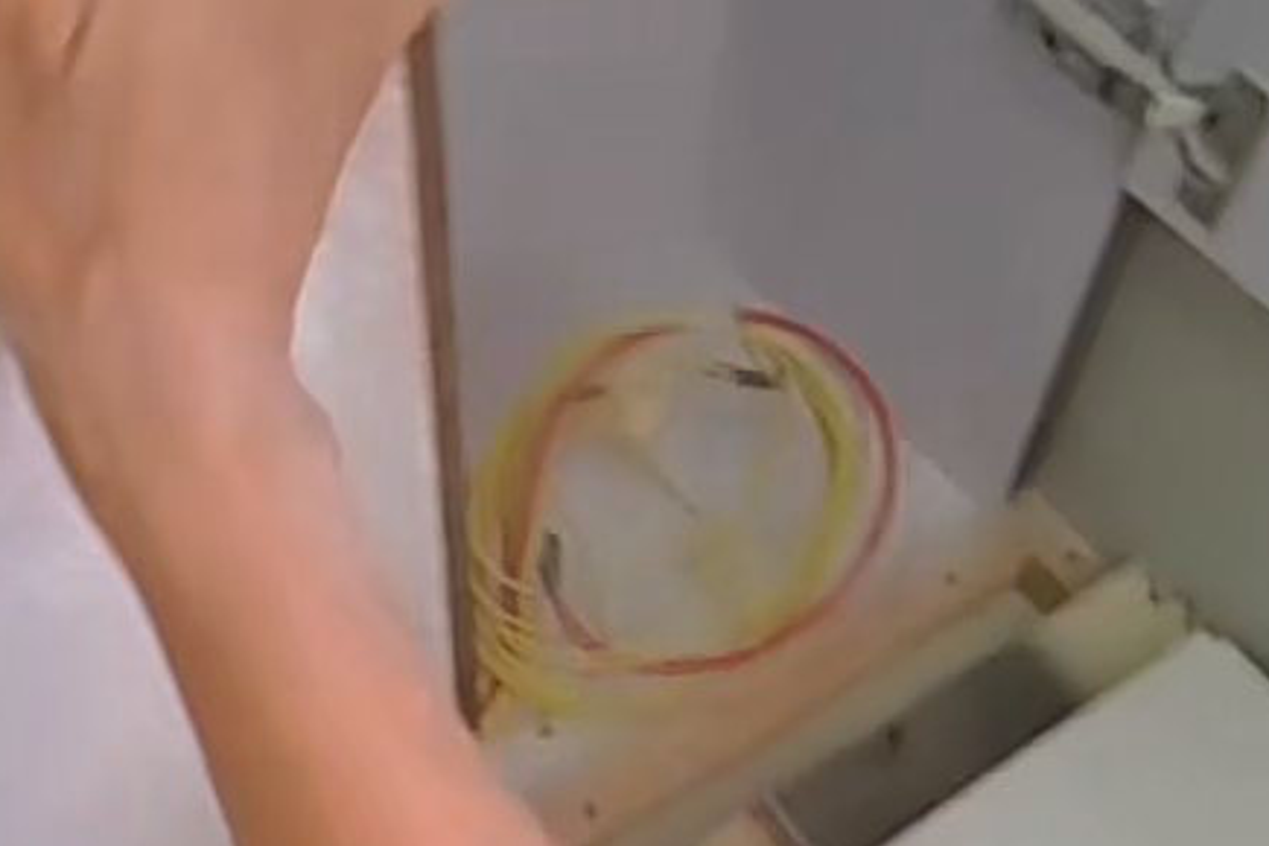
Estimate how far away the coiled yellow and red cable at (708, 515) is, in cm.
76.1
